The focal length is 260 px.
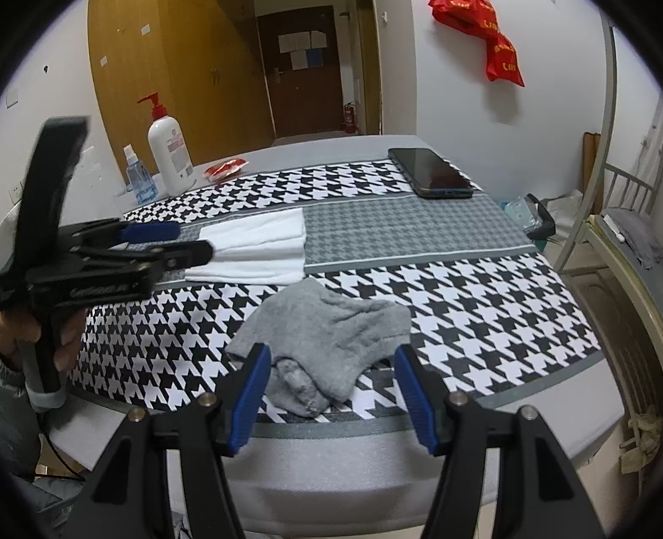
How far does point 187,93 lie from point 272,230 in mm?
1617

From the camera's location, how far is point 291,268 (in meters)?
0.212

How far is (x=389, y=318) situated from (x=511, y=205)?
5.276 feet

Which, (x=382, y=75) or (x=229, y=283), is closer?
(x=229, y=283)

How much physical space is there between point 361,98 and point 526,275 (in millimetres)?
2971

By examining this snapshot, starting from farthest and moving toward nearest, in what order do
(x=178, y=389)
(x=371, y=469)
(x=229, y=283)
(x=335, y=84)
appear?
(x=335, y=84) → (x=229, y=283) → (x=178, y=389) → (x=371, y=469)

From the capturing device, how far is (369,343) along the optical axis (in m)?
0.142

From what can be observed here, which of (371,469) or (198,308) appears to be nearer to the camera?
(371,469)

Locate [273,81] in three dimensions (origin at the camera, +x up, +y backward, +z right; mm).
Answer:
(2667, -2869, -813)

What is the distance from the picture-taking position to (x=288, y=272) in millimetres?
209

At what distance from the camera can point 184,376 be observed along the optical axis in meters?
0.146

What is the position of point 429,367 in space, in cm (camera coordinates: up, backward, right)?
(-5.8, -13.8, 5.8)

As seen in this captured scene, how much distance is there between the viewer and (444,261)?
0.665 feet

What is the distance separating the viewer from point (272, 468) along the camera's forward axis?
10.2 centimetres

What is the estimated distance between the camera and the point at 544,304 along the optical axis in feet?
0.510

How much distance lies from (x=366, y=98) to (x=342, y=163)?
2470 mm

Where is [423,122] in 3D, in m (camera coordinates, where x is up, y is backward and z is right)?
(0.744, -1.086, 0.457)

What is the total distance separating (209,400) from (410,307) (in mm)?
140

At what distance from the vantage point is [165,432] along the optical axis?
0.058 metres

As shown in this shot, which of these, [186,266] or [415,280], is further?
[415,280]

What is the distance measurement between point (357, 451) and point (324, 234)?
18.7cm

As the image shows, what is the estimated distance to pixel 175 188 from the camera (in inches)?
14.84

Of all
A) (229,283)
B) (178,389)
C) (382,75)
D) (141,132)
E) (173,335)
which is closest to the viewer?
(178,389)
